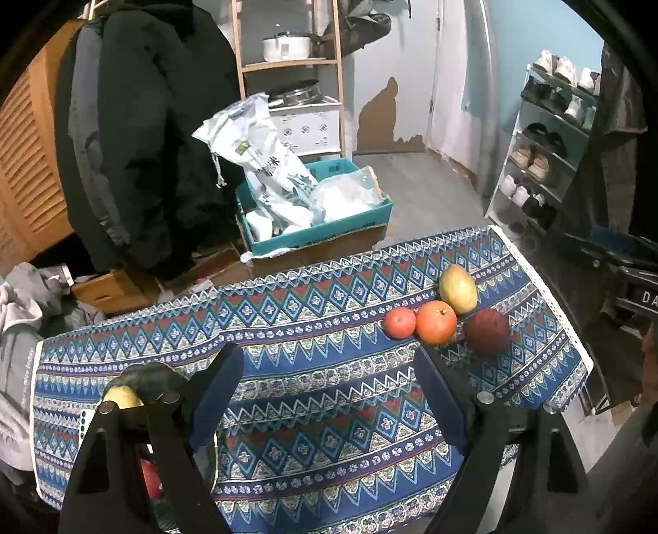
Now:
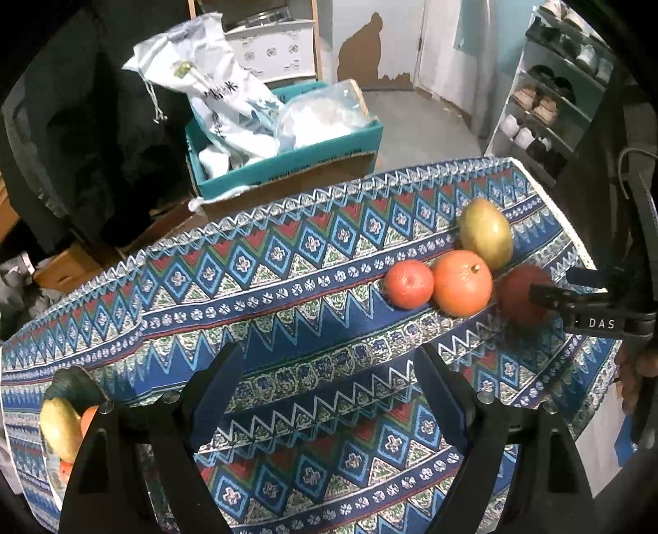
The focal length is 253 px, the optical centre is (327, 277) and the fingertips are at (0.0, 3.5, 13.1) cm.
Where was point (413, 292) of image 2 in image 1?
[402, 327]
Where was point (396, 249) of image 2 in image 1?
[394, 300]
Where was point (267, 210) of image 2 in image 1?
[309, 271]
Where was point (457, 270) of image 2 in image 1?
[431, 313]
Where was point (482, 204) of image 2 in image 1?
[454, 269]
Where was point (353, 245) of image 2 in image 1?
[365, 297]
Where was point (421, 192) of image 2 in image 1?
[415, 260]
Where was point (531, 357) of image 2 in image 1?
[492, 375]
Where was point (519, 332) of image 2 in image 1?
[482, 357]
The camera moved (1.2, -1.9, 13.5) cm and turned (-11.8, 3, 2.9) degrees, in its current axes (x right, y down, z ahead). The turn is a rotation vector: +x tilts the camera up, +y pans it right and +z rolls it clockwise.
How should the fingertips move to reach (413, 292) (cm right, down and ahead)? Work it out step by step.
In image 1: (402, 327)
Lens distortion: small
With the camera's turn undone = (402, 327) rotated by (11.8, -3, -2.9) degrees = (388, 271)
Shift in x = 388 − 413 = -25 px
Pixels from centre = 388 − 327 = 61 px
Depth = (focal length × move right − pixels from centre × move ahead) ÷ shift = (253 × 1.2 − 61 × 13.5) ÷ (-25) = (303.6 − 823.5) ÷ (-25) = -519.9 ÷ (-25) = 20.8 cm
Right of the camera ≈ 7.4 cm
Down from the camera ≈ 1.3 cm
Offset = (right, down, depth) − fingertips = (7.4, 1.3, 20.8) − (0.0, 3.5, 13.1) = (7.4, -2.2, 7.7) cm
Would closing now pinch that exact spot? no
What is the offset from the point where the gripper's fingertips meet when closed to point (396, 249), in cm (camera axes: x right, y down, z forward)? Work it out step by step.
In image 1: (394, 300)
Lens distortion: small
With the camera's turn undone = (394, 300) rotated by (11.8, -3, -2.9) degrees = (380, 245)
Shift in x = 380 − 396 = -16 px
Pixels from centre = 380 − 327 = 53 px
Depth = (focal length × move right − pixels from centre × move ahead) ÷ shift = (253 × 1.2 − 53 × 13.5) ÷ (-16) = (303.6 − 715.5) ÷ (-16) = -411.9 ÷ (-16) = 25.7 cm
Right of the camera ≈ 7.3 cm
Down from the camera ≈ -2.9 cm
Offset = (right, down, depth) − fingertips = (7.3, -2.9, 25.7) − (0.0, 3.5, 13.1) = (7.3, -6.4, 12.6) cm
Would closing now pinch that exact spot? no
